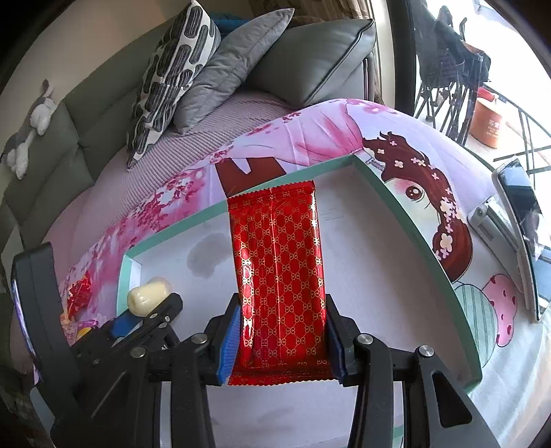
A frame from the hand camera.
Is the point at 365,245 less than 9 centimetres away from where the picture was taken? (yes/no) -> no
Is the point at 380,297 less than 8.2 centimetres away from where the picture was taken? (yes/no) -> no
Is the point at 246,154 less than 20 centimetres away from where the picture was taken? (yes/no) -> no
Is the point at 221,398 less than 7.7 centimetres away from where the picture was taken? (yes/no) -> no
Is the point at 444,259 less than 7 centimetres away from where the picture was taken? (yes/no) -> no
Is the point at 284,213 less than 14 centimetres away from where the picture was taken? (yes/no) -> yes
